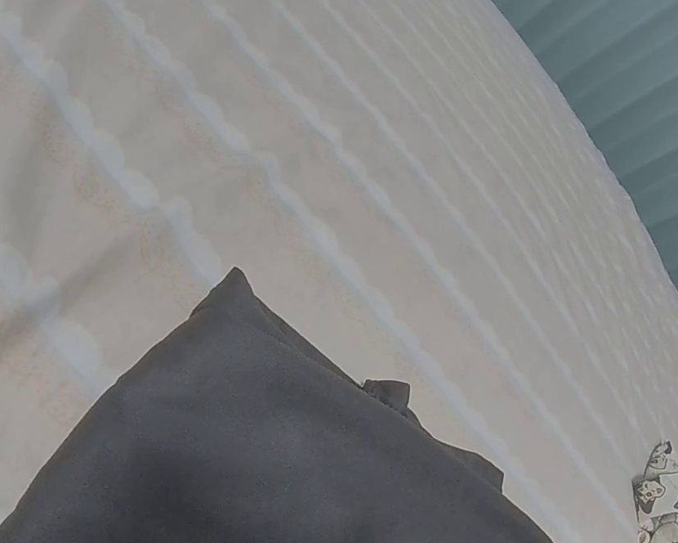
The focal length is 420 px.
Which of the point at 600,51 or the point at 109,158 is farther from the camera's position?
the point at 600,51

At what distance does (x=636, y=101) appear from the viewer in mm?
1151

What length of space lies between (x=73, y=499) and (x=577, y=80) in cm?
156.2

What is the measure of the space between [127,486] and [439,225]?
0.305 meters

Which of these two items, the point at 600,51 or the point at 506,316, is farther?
the point at 600,51

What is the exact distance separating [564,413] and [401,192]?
0.266 m

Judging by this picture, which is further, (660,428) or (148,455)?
(660,428)

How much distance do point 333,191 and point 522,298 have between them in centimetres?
22.7

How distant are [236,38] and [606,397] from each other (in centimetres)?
53.7

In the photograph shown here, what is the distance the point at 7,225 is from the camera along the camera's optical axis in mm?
171

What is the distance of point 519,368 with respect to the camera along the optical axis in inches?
13.71

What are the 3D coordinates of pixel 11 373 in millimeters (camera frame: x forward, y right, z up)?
(147, -133, -34)

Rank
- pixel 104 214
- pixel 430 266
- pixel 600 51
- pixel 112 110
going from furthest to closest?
pixel 600 51, pixel 430 266, pixel 112 110, pixel 104 214

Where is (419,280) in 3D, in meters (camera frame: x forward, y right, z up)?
(0.317, 0.060, -0.006)

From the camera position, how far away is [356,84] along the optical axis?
38.8 cm

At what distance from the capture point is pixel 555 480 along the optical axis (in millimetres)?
314

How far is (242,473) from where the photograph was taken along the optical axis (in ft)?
0.531

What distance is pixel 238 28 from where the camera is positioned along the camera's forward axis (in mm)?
326

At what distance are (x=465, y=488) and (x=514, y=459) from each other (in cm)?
11.1

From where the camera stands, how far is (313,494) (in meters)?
0.173

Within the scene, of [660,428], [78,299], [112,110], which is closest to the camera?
[78,299]

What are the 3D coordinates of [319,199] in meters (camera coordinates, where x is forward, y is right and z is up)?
(0.292, -0.013, 0.048)

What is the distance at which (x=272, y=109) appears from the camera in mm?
304
